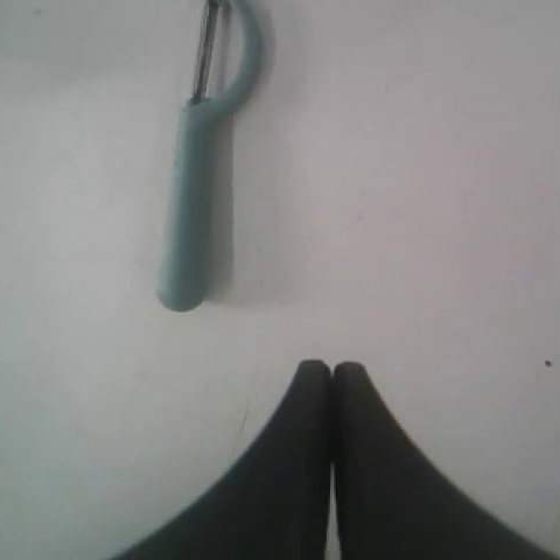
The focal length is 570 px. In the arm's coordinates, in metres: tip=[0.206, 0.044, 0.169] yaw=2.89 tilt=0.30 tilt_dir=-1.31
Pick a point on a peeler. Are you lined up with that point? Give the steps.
Peeler: pixel (204, 116)
Spot straight below the gripper: (370, 287)
Gap right in the picture: about -0.083 m
Gap up in the picture: about 0.081 m
Picture right, in the arm's axes = (cos(yaw), sin(yaw)) = (cos(2.89), sin(2.89)) = (-0.969, 0.249)
Picture up, in the arm's axes = (-sin(yaw), cos(yaw)) = (-0.249, -0.969)
Move = gap right * picture right + gap up * picture up = -0.083 * (-0.969, 0.249) + 0.081 * (-0.249, -0.969) = (0.060, -0.099) m
Goal = tip + move = (0.206, 0.044) + (0.060, -0.099) = (0.266, -0.055) m
Length of the move = sqrt(0.060^2 + (-0.099)^2) = 0.116 m
Lined up (within 0.02 m)? 0.116 >= 0.02, so no
